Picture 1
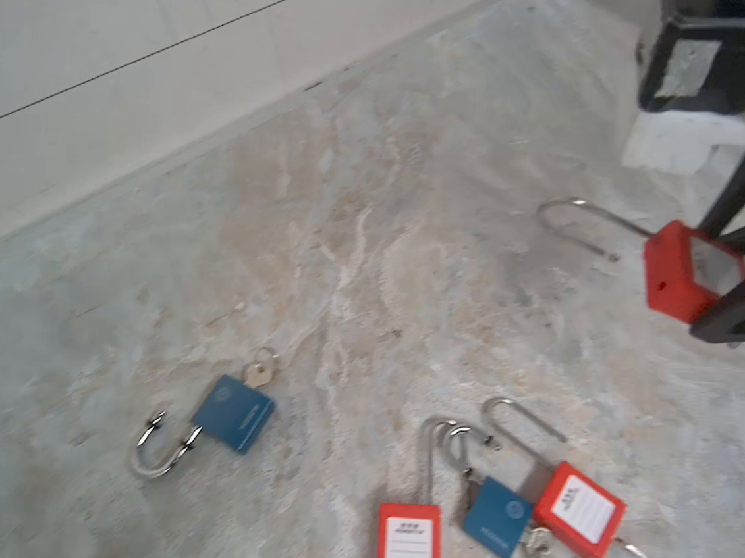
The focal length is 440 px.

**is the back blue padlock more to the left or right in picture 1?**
left

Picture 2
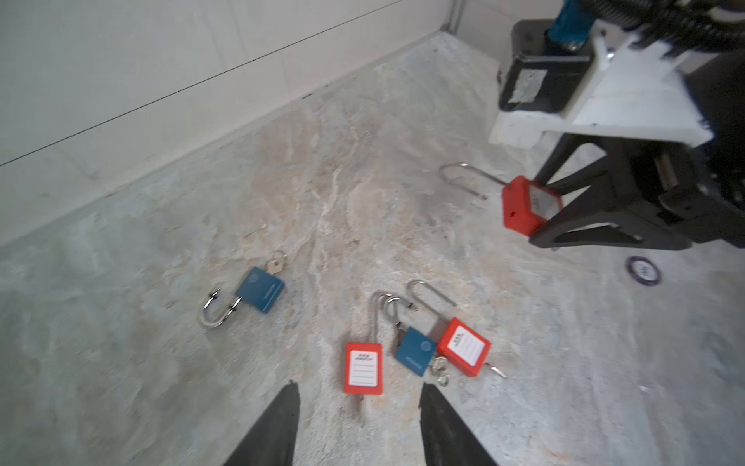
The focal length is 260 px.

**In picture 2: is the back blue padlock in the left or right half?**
left

